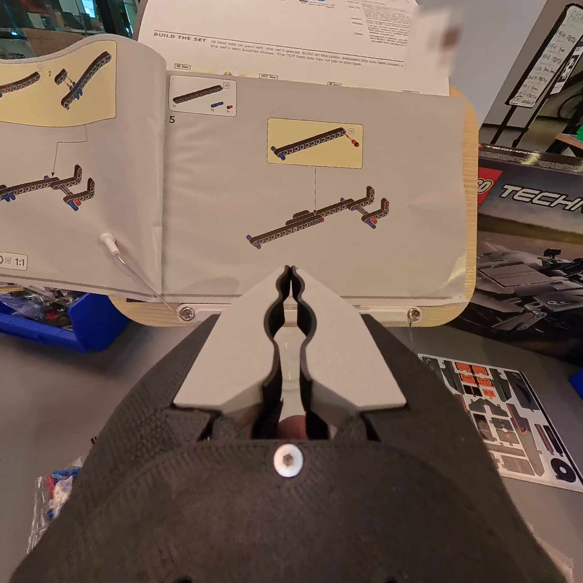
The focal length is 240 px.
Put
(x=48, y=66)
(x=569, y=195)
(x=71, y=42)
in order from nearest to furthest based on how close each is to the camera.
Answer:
(x=48, y=66), (x=569, y=195), (x=71, y=42)

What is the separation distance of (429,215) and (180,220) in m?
0.21

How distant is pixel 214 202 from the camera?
0.674ft

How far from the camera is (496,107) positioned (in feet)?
12.24

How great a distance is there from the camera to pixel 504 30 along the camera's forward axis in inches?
115.02

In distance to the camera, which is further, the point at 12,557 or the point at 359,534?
the point at 12,557

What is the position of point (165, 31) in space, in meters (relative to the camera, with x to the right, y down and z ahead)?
(-0.110, -0.226, 0.213)

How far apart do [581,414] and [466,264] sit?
0.32m

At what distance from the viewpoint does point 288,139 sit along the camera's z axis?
212mm

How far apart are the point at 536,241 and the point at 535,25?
15.813ft

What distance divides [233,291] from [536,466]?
0.41 metres

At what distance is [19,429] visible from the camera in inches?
11.05

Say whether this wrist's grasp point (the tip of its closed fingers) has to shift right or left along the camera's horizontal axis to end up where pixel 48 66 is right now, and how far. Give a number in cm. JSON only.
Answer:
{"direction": "left", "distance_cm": 19.4}

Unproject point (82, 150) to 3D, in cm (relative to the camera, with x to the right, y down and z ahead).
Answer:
(-17.0, -11.4, 19.9)

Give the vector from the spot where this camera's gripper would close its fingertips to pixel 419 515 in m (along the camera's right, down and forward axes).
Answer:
(0.022, 0.054, -0.110)

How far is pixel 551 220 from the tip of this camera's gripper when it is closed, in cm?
33.8

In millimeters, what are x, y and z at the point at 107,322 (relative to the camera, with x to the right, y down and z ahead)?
(-258, 43, 344)

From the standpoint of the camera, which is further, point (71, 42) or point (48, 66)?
point (71, 42)

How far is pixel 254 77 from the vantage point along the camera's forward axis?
21.4cm

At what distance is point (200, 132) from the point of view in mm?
205

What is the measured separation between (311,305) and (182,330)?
0.35 meters

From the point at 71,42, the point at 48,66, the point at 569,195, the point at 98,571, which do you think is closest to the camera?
the point at 98,571

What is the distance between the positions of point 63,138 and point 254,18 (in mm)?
204

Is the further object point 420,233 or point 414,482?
point 420,233

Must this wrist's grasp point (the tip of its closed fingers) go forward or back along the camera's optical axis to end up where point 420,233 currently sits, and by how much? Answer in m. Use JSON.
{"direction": "forward", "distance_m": 0.065}

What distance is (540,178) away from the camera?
0.27m

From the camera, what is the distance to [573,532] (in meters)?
0.25
